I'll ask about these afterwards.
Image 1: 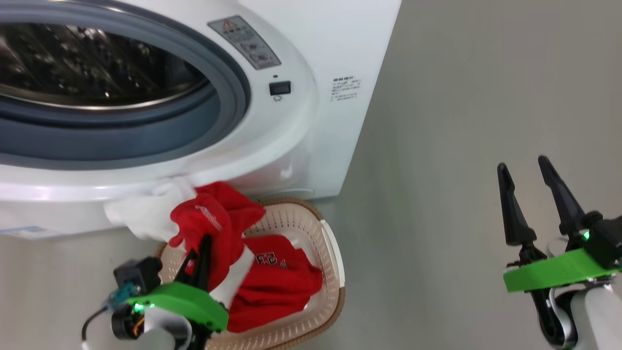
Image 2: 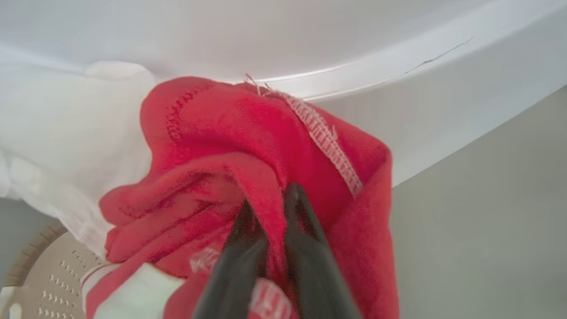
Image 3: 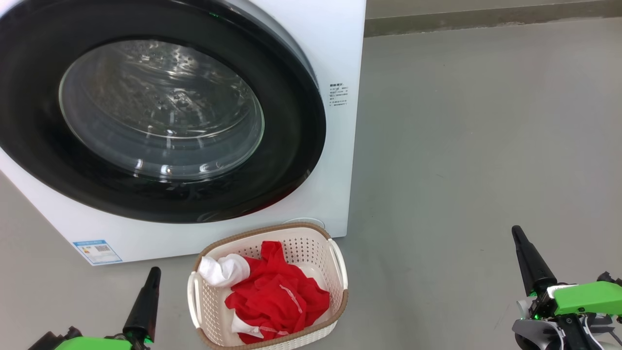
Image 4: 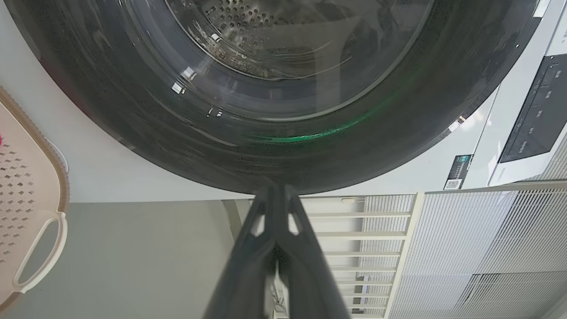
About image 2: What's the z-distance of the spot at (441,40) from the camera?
The camera is separated from the spot at (441,40) by 17.5 cm.
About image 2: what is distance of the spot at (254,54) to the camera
The spot at (254,54) sits 18.6 cm from the camera.
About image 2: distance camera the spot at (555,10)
Along the camera's viewing axis, the spot at (555,10) is 15.1 cm out.
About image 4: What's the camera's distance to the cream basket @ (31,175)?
From where the picture was taken, the cream basket @ (31,175) is about 40.0 cm away.
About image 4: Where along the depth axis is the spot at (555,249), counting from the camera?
In camera coordinates, the spot at (555,249) has a depth of 195.2 cm.
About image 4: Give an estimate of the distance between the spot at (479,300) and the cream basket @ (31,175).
The distance of the spot at (479,300) from the cream basket @ (31,175) is about 274.8 cm.
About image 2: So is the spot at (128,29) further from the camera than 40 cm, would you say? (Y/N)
N
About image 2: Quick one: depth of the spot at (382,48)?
The spot at (382,48) sits 18.5 cm from the camera.
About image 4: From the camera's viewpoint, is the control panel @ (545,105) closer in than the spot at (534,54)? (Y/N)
N
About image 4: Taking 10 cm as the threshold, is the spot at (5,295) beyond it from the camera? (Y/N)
Y
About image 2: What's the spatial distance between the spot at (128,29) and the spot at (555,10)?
The direct distance between the spot at (128,29) and the spot at (555,10) works out to 21.8 cm.
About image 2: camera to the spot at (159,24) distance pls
In camera coordinates, the spot at (159,24) has a depth of 16.1 cm.
